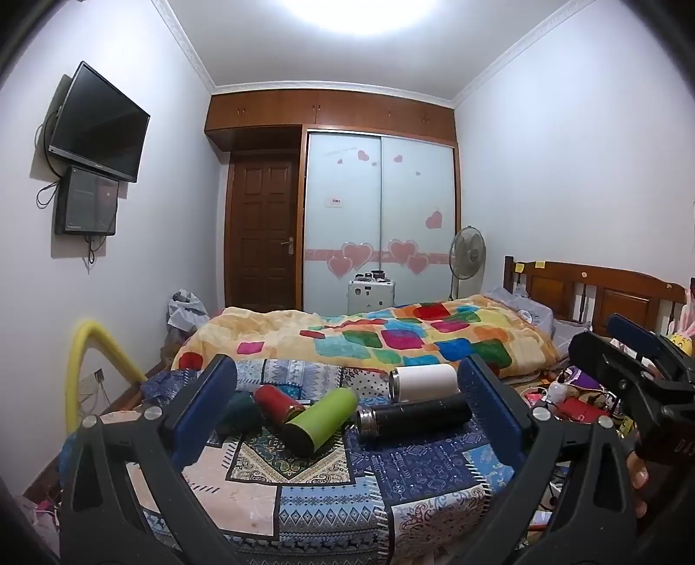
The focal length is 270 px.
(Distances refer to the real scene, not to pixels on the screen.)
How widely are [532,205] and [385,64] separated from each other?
1.691 metres

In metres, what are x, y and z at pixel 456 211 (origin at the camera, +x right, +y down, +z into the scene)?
(1.064, -0.678, 2.412)

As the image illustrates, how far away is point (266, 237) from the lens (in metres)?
2.817

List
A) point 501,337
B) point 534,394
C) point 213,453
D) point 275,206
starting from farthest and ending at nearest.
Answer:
point 275,206
point 501,337
point 534,394
point 213,453

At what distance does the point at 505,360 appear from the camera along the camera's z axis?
87.3 centimetres

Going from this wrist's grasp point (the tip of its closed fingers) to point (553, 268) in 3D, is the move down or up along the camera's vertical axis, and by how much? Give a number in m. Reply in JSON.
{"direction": "up", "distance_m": 0.105}

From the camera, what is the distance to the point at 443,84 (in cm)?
194.7

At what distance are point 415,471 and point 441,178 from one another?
255.2 cm

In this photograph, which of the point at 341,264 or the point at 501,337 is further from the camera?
the point at 341,264

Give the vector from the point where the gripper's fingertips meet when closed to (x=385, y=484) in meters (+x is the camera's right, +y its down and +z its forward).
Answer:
(0.051, 0.246, 0.155)

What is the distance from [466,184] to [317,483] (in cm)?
258.3

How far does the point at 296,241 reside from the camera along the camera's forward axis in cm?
227.3

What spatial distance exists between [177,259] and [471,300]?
2.151 m

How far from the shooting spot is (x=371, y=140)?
2267mm

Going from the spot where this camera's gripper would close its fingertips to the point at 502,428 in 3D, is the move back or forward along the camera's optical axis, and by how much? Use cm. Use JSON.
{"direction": "back", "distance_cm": 6.2}

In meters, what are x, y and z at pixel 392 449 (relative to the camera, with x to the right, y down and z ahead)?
(0.072, 0.274, 0.368)

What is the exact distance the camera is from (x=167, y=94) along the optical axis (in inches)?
48.48

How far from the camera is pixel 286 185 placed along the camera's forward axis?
2778mm

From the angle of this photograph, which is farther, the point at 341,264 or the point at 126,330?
the point at 341,264

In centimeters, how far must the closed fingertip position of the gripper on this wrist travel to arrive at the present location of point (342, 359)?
68.8

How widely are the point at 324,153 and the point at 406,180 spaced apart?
0.802 m

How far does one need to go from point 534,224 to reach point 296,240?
188.0 centimetres

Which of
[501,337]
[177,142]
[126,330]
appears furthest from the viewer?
[177,142]

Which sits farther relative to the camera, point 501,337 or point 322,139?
point 322,139

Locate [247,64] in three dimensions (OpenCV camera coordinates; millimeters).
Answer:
(-892, -1906, 1660)

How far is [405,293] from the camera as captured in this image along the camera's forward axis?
8.003ft

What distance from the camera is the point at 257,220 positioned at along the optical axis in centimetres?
278.7
